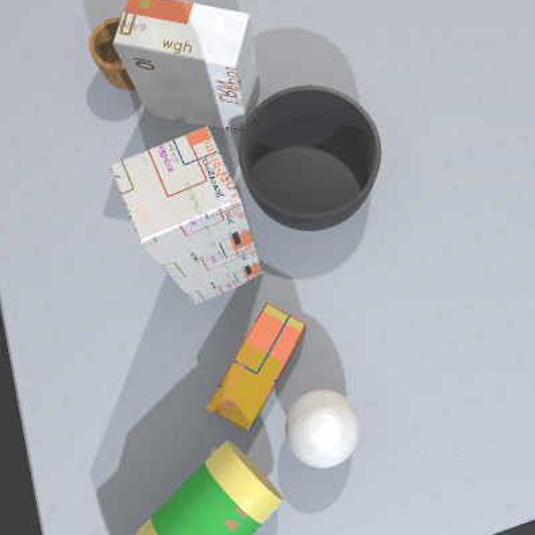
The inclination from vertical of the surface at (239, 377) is 90 deg.
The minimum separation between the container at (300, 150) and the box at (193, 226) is 13 mm.
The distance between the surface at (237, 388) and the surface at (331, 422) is 56 mm.
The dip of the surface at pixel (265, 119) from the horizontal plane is 87 deg.
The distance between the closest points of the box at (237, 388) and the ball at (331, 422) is 14 mm.
